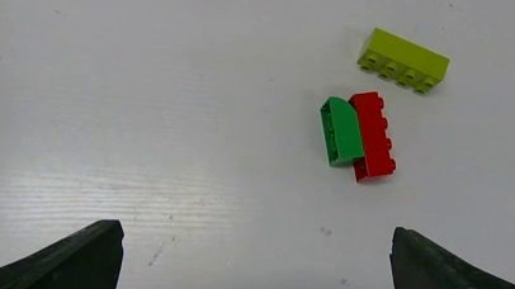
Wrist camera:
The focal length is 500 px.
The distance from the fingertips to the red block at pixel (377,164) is 22.9 cm.
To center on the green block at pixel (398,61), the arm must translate right.
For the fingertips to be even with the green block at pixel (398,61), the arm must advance 22.8 cm.
